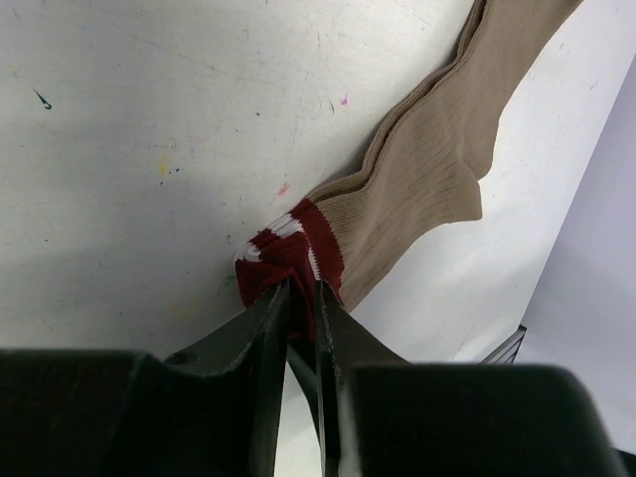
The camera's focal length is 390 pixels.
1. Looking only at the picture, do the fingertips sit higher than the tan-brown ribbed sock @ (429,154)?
No.
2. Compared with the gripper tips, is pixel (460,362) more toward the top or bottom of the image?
Pixel (460,362) is closer to the bottom edge than the gripper tips.
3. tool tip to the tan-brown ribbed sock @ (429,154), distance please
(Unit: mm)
Something like 101 mm.
